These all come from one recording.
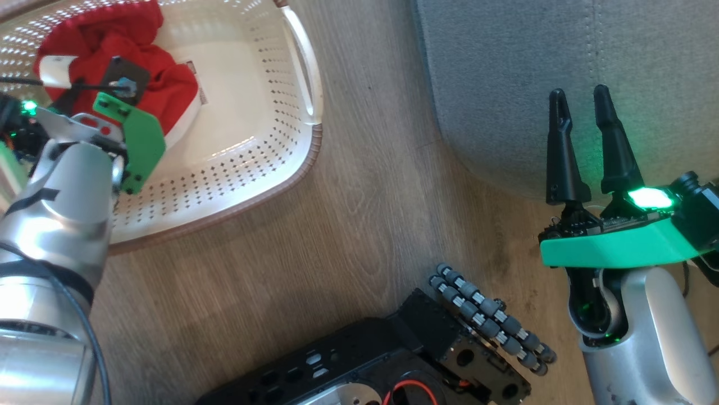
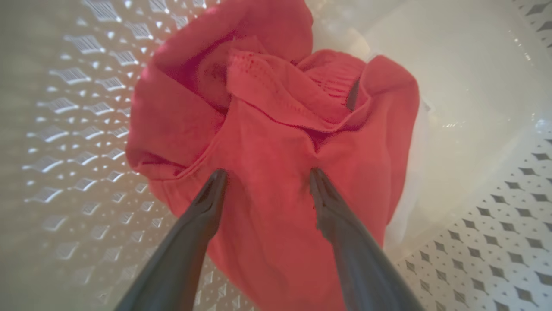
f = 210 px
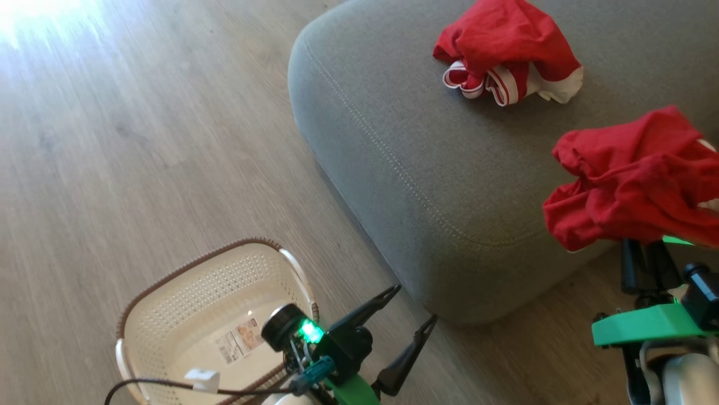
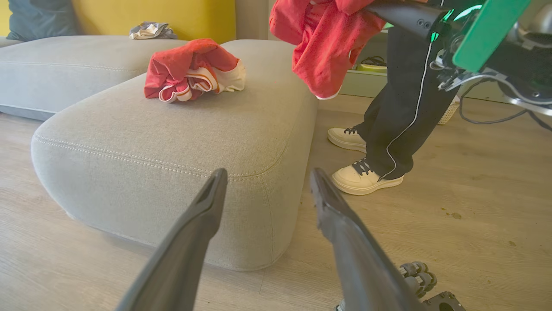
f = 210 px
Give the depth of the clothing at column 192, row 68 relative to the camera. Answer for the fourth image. It's 0.387 m away.
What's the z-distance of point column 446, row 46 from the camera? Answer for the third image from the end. Roughly 0.137 m.
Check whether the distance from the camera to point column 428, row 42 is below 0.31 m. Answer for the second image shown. yes
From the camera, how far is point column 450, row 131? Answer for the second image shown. 0.144 m from the camera.
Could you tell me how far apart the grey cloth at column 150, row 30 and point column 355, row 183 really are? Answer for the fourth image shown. That's roughly 1.153 m.
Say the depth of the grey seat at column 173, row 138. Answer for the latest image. It's roughly 0.354 m from the lens.
